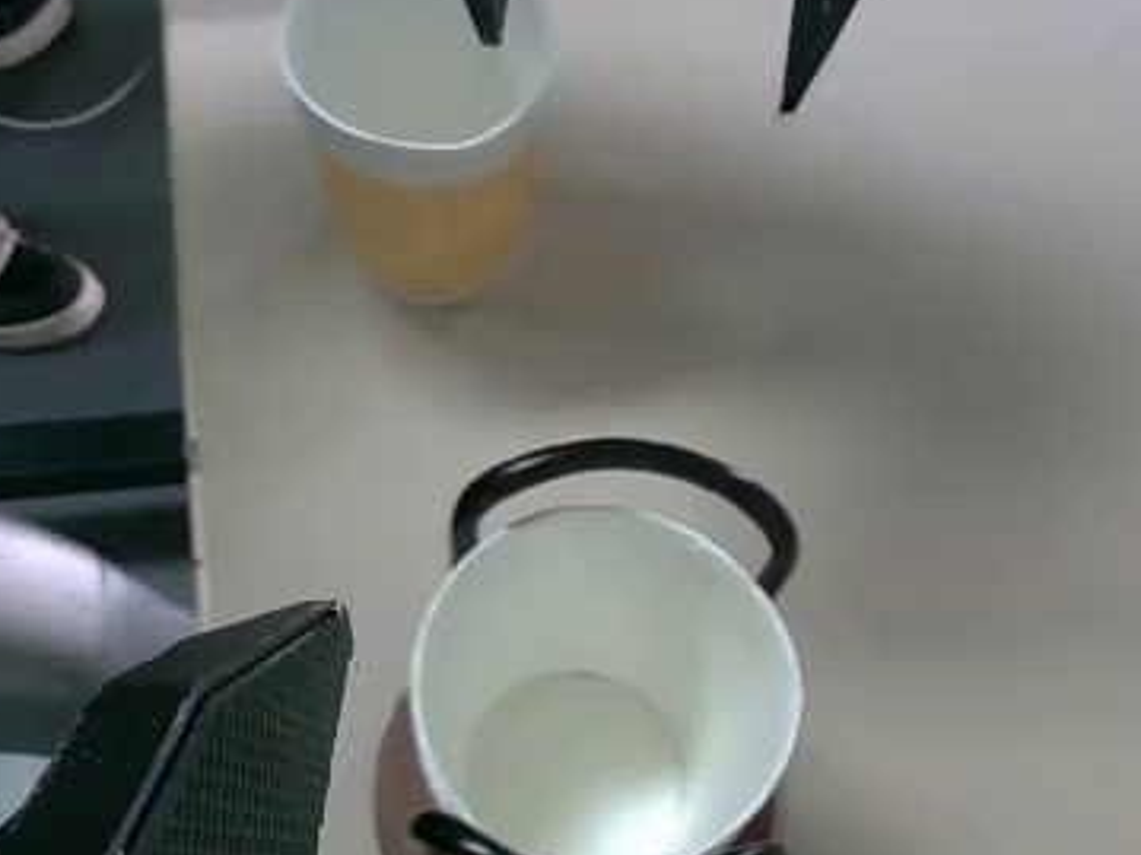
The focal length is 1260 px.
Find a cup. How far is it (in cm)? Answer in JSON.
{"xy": [424, 112], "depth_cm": 36.7}
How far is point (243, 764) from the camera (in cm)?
8.0
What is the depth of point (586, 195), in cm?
41.5
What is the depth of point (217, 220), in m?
0.394
